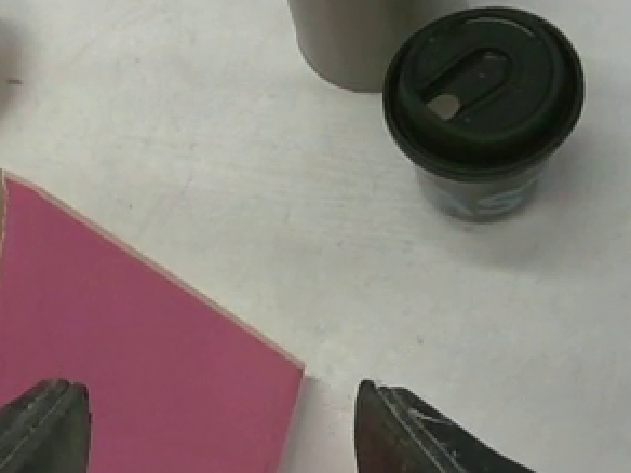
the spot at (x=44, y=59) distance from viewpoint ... 575 mm
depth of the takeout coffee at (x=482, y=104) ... 388 mm
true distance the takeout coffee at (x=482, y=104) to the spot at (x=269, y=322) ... 171 mm
